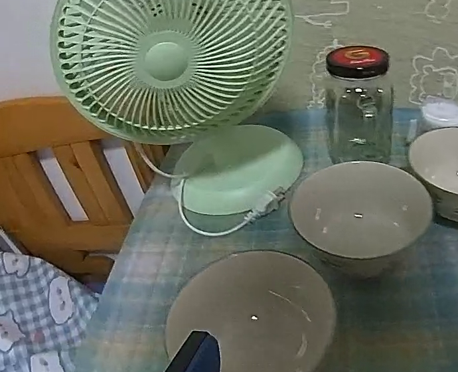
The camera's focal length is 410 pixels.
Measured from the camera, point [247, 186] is 480mm away.
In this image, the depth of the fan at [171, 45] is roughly 313mm.
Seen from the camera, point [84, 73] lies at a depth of 346mm.
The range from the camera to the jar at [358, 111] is 425mm.
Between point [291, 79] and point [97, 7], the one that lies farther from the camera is point [291, 79].
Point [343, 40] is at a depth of 523mm.
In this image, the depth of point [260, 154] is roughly 522mm.
